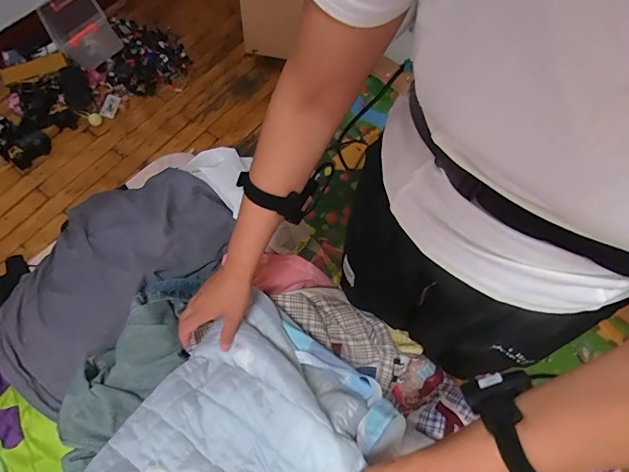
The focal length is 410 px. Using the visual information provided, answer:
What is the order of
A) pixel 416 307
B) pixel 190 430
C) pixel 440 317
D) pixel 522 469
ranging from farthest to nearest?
pixel 416 307, pixel 440 317, pixel 190 430, pixel 522 469

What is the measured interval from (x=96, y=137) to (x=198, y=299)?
153.6 centimetres

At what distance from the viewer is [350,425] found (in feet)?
1.77

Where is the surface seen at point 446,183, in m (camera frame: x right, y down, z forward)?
(0.127, -0.051, 0.403)

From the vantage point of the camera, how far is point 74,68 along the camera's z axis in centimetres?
185.2

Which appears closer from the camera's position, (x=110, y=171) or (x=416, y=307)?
(x=416, y=307)

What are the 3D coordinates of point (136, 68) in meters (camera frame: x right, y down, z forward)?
(-0.842, -0.790, 1.918)

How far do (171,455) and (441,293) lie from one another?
404 millimetres

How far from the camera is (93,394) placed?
0.58 m

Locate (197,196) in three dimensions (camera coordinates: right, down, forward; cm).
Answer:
(-22.9, -7.7, 79.5)

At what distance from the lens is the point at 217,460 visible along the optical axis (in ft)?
1.67

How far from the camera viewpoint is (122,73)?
191.4 cm

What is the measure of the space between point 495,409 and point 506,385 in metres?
0.03

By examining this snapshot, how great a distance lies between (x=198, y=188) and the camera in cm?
79.8

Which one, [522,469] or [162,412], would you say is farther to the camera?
[162,412]

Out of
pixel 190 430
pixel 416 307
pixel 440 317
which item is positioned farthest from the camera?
pixel 416 307

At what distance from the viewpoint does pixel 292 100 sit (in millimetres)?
446

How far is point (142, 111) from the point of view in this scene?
1840mm

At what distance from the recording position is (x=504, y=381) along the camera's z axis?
0.45m

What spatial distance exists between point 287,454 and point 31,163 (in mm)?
1775

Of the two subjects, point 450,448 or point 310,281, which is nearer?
point 450,448

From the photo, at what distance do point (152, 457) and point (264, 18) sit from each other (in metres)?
1.52

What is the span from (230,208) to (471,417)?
614 mm
